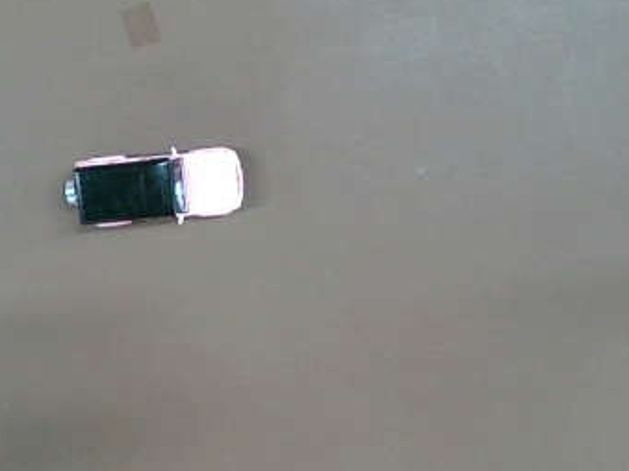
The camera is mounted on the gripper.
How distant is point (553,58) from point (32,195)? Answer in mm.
approx 421 mm
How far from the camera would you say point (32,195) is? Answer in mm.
It's about 552 mm away.
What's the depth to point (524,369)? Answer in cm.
Looks like 61.4 cm.
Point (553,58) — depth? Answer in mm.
About 585 mm from the camera.
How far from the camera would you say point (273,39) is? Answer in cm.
55.9 cm or so.
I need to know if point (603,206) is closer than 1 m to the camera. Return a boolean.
True
